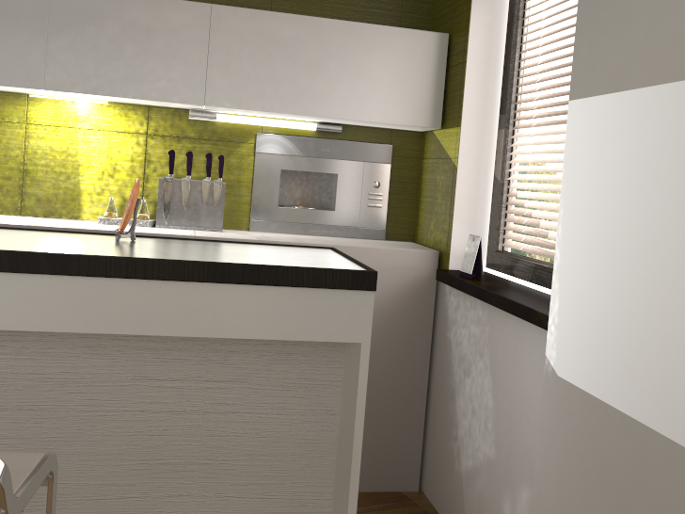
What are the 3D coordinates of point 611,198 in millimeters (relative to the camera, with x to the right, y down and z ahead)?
(667, -146, 2045)

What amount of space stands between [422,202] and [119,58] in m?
1.54

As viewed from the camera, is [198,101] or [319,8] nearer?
[198,101]

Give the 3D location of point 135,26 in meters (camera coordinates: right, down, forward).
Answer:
(-0.86, -0.96, 3.46)

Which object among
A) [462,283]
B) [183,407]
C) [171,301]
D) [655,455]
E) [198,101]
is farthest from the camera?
[198,101]

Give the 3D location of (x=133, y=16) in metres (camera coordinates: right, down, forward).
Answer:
(-0.87, -1.00, 3.46)

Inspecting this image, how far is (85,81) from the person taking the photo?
345cm

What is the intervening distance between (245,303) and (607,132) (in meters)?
1.03

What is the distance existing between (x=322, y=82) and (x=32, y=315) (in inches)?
75.3

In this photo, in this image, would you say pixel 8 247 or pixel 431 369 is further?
pixel 431 369

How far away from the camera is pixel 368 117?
3688mm

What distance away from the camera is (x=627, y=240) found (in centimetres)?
196

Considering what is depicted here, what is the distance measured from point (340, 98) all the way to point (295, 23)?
1.23 feet

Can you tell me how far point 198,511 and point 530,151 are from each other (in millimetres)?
1846

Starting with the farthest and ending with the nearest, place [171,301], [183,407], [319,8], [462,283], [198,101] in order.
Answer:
[319,8] > [198,101] > [462,283] > [183,407] > [171,301]

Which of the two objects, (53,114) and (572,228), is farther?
(53,114)

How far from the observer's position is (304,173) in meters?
3.98

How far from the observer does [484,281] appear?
3266 millimetres

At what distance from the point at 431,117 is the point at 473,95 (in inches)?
10.5

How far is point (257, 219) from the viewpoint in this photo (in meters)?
3.97

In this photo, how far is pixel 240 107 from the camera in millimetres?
3579

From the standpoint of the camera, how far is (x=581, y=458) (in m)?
2.13

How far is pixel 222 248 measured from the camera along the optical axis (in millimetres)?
2589
